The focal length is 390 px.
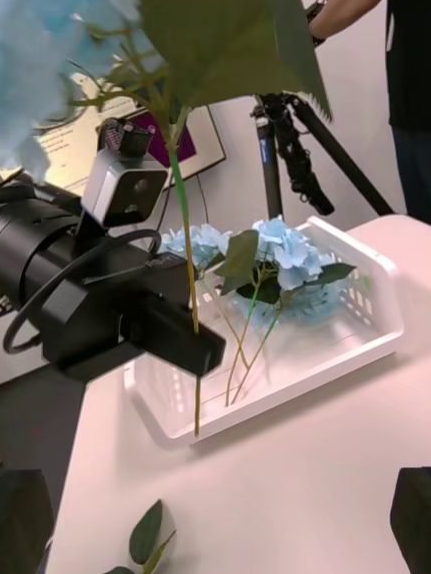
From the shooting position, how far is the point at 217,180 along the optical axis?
6.552 ft

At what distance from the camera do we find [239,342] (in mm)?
648

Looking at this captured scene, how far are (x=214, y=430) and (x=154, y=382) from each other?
0.402 ft

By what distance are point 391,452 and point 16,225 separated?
0.414 metres

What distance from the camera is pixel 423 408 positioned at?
17.25 inches

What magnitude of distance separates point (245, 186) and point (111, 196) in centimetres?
186.1

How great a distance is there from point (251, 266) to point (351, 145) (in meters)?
1.641

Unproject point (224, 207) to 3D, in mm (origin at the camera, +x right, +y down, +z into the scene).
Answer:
(47, -420, 2064)

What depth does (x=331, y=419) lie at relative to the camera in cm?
47.3

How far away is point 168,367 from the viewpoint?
662mm

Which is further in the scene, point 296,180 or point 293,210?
point 293,210

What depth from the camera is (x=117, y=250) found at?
0.868ft

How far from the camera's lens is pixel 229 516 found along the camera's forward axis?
420 millimetres

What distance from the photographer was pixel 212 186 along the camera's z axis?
6.600 feet

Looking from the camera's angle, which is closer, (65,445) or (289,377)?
(289,377)

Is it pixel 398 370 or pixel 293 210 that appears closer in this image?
pixel 398 370

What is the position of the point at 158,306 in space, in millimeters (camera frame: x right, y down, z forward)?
(-37, 13, 253)

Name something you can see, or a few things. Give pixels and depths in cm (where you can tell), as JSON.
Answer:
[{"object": "tripod", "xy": [296, 155], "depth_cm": 95.5}, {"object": "pale bloom", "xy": [28, 54]}, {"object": "big leaf", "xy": [228, 24]}]
